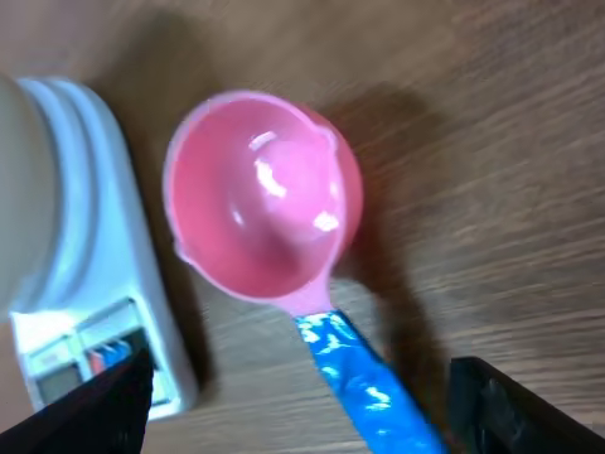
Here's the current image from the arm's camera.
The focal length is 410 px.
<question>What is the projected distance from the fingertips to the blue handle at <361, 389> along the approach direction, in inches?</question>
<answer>about 1.1 inches</answer>
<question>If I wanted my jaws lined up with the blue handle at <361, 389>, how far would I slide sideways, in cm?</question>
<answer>right by 1.8 centimetres</answer>
